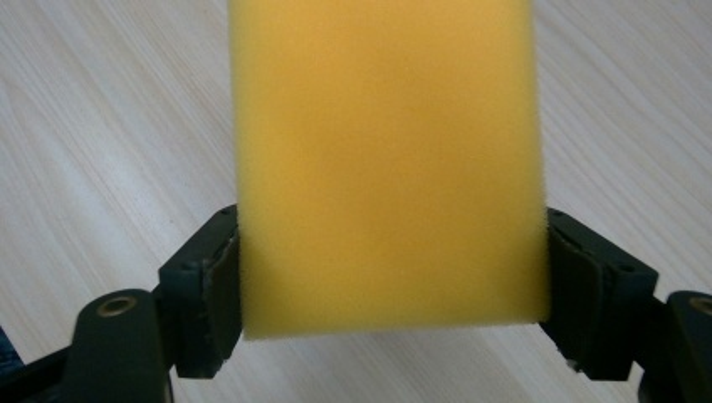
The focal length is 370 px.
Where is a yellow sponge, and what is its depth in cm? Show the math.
Position in the image: (392, 187)
Edge pixels: (239, 169), (539, 158)
Size in the image = √((539 − 239)² + (169 − 158)²) = 300 px
Actual size ≈ 6.6 cm
Depth = focal length × actual size / size in the image = 370 × 6.6 / 300 = 8.1 cm
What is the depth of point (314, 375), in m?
0.19
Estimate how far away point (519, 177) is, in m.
0.08
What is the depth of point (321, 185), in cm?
7.9
